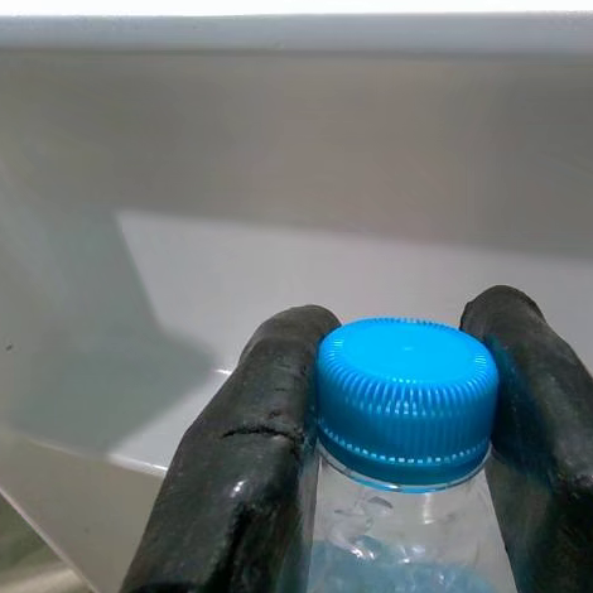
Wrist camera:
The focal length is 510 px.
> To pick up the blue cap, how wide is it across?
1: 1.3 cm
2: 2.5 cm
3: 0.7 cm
2: 2.5 cm
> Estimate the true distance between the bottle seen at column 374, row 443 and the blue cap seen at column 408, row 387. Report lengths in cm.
0.9 cm.
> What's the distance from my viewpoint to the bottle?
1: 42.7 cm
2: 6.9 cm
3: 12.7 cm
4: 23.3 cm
2: 6.9 cm
